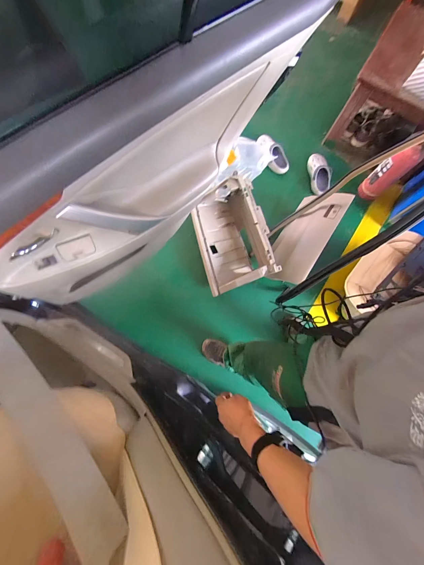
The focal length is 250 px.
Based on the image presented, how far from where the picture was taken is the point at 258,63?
510 millimetres

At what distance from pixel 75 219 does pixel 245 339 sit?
1.02 meters

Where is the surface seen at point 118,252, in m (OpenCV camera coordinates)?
(-0.277, -0.088, 0.747)

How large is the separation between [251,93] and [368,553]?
0.77 metres

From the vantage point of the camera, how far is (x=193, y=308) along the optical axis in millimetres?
1364

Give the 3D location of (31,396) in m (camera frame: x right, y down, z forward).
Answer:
(-0.522, 0.328, 0.729)

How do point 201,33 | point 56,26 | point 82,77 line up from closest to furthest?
point 201,33, point 56,26, point 82,77

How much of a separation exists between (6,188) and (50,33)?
70.3 cm

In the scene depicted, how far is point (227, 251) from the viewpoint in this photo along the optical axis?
139.0cm

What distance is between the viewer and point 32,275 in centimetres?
63.9

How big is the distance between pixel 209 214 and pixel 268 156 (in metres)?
0.50

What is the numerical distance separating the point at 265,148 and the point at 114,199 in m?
1.17

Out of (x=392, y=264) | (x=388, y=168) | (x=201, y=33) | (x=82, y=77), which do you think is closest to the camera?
(x=201, y=33)

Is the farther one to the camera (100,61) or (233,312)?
(233,312)

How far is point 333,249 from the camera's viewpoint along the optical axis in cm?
167.2

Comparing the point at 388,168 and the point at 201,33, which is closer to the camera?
the point at 201,33

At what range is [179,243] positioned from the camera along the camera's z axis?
1375 mm

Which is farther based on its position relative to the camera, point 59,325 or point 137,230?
point 59,325

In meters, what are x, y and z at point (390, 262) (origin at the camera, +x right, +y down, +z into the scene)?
(0.815, -0.090, 1.152)

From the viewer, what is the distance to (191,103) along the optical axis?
51.3 centimetres

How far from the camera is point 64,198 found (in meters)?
0.51

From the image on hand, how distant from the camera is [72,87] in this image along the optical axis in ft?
3.25

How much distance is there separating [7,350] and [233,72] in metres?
0.98
